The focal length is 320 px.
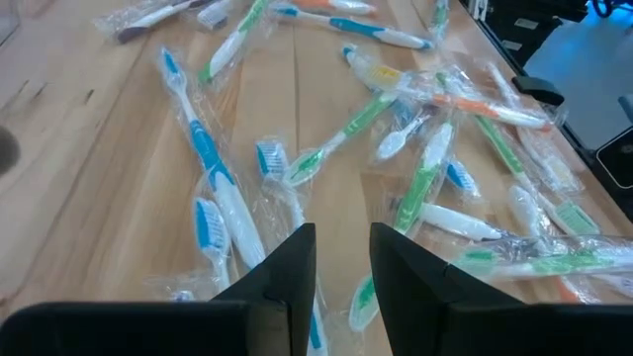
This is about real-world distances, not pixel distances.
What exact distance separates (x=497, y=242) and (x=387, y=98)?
13.5 centimetres

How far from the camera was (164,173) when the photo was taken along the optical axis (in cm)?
18.4

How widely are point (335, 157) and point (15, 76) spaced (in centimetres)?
21.2

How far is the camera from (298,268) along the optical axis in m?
0.070

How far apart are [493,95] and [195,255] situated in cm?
31.7

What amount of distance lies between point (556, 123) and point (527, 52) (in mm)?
387

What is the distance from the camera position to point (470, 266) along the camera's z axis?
0.159m

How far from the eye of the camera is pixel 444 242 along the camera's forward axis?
19.9 centimetres

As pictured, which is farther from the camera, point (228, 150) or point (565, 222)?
point (565, 222)

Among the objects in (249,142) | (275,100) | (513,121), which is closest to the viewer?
(249,142)

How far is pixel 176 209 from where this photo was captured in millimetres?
172

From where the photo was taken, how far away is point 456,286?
0.064 m

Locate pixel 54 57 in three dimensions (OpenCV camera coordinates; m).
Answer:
(-0.184, -0.086, 0.221)

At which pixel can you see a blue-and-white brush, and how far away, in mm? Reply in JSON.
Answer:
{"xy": [212, 173], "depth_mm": 180}

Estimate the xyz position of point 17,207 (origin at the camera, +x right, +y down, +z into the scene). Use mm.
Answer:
(-145, 13, 153)

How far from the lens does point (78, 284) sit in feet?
0.455

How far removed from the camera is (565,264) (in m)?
0.189

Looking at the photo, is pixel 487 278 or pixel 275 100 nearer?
pixel 487 278
